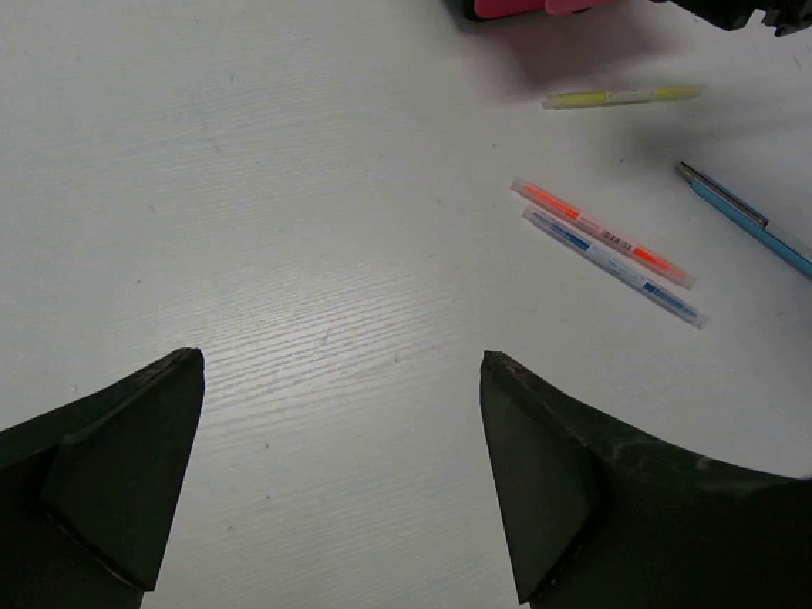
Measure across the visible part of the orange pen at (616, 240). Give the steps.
Actual size ≈ 15.2 cm
Endpoints: (516, 182), (693, 285)
Apparent size = √((693 - 516)² + (285 - 182)²) = 205 px
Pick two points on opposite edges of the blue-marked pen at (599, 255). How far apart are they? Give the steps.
Actual size ≈ 15.3 cm
Endpoints: (527, 209), (704, 323)
Apparent size = √((704 - 527)² + (323 - 209)²) = 211 px
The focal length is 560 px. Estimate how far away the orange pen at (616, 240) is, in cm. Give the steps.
Depth = focal length · actual size / apparent size = 560 · 15.2 / 205 = 41.5 cm
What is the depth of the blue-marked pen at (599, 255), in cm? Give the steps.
Depth = focal length · actual size / apparent size = 560 · 15.3 / 211 = 40.6 cm
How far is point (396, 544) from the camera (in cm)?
32.8
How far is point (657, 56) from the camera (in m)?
0.487
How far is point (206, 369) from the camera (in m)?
0.344
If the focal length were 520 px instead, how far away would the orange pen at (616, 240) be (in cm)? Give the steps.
Depth = focal length · actual size / apparent size = 520 · 15.2 / 205 = 38.6 cm
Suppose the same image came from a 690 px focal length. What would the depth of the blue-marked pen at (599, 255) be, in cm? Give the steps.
Depth = focal length · actual size / apparent size = 690 · 15.3 / 211 = 50.0 cm
